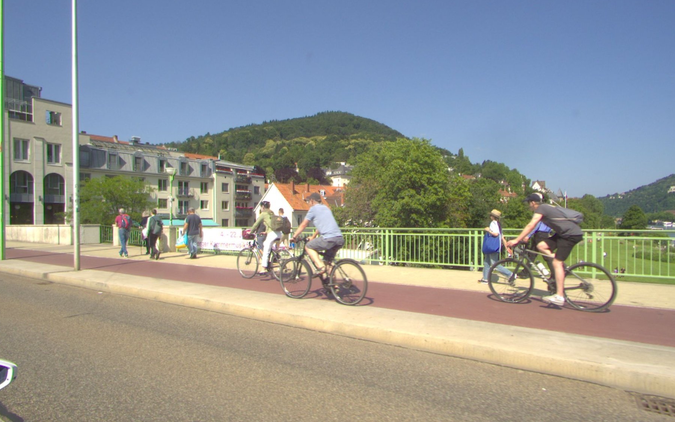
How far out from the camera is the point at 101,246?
59.9 ft

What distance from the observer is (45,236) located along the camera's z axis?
2238 cm

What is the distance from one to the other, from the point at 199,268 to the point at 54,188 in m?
43.5

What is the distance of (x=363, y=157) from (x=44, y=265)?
97.1 feet

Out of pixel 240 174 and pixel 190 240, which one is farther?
pixel 240 174

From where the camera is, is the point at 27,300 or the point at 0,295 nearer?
the point at 27,300

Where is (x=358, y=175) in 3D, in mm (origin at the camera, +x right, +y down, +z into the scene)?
(1965, -3136, 34195)

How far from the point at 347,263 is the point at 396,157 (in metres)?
27.9

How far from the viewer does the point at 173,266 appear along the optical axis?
35.7ft

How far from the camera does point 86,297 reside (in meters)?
7.65

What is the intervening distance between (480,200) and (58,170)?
52223mm

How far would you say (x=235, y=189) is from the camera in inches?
2395

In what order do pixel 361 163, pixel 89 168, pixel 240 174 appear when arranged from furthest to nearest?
pixel 240 174, pixel 89 168, pixel 361 163

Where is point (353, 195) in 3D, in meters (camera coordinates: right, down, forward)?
(1.70, -1.44, 36.77)

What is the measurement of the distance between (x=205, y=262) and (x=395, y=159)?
25.1 metres

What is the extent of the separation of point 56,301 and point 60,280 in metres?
3.13

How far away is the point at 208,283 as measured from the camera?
26.1ft

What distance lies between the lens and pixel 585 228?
5.17 meters

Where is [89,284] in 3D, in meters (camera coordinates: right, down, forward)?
(-5.96, 1.71, 8.86)

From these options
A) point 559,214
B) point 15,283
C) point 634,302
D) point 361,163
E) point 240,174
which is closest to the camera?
point 559,214

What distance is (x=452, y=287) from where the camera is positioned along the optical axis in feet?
23.5

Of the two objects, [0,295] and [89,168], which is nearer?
[0,295]

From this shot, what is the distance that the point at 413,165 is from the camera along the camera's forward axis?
1278 inches
